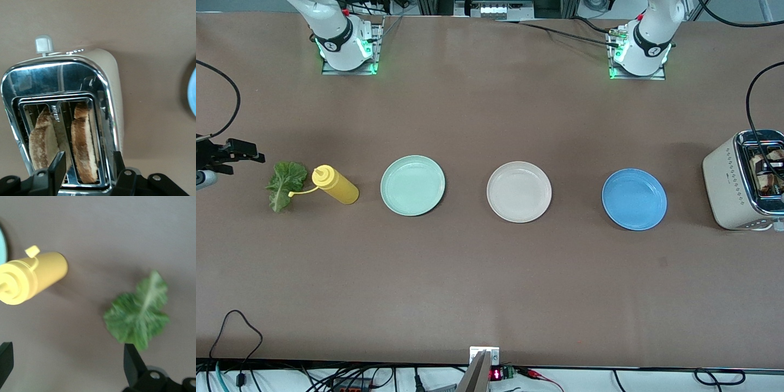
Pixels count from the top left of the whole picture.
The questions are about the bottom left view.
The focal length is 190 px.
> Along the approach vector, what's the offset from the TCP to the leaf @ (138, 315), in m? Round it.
0.20
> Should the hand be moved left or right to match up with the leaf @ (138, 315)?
right
